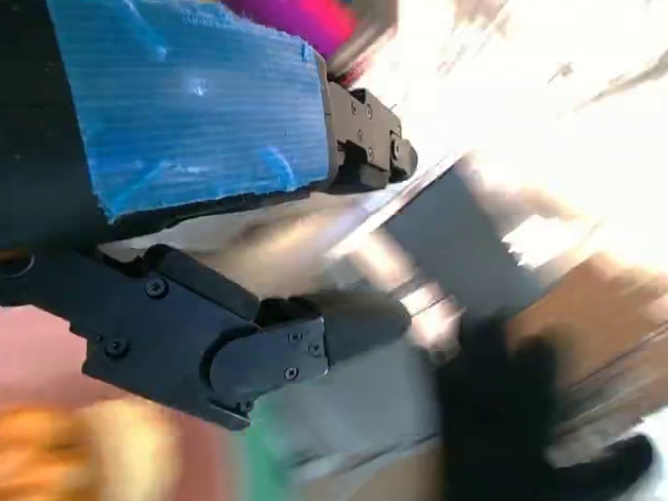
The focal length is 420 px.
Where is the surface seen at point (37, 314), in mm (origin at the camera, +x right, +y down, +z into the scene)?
(-180, 39, 251)

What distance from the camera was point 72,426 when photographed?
257 mm

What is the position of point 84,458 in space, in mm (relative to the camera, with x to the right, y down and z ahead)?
(-152, 127, 251)

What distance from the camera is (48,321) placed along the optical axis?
25.9 centimetres

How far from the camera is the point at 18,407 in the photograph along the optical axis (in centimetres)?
24.4

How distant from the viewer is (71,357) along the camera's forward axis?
0.933 ft

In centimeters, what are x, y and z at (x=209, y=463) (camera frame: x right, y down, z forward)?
(-8.8, 14.9, 29.0)

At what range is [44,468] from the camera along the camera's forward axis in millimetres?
229

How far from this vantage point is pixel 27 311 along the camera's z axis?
242 mm

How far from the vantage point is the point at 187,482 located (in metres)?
0.284

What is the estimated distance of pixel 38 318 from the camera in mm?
252

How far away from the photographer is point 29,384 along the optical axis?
26.6 centimetres
